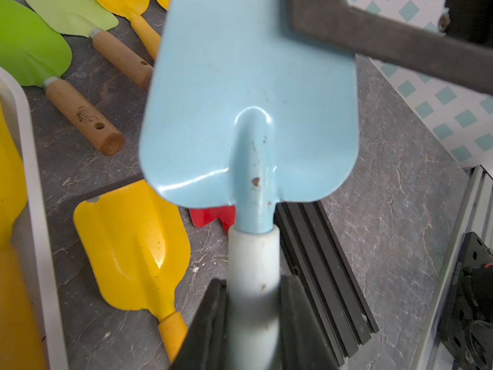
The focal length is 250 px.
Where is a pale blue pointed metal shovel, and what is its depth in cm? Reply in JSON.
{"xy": [251, 125], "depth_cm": 8.1}
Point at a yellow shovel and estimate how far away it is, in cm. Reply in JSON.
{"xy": [130, 228], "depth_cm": 19.7}
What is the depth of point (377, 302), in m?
0.284
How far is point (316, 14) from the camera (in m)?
0.071
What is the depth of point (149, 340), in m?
0.184
